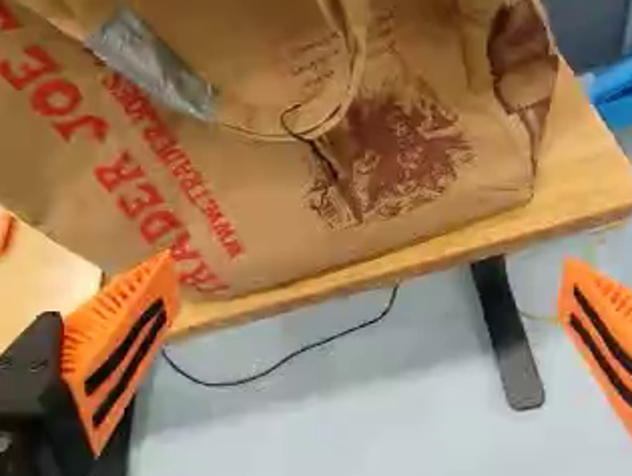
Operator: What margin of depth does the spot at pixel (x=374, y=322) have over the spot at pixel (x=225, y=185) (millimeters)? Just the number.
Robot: 776
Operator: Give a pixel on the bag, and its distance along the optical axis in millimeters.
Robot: (x=412, y=53), 290 millimetres
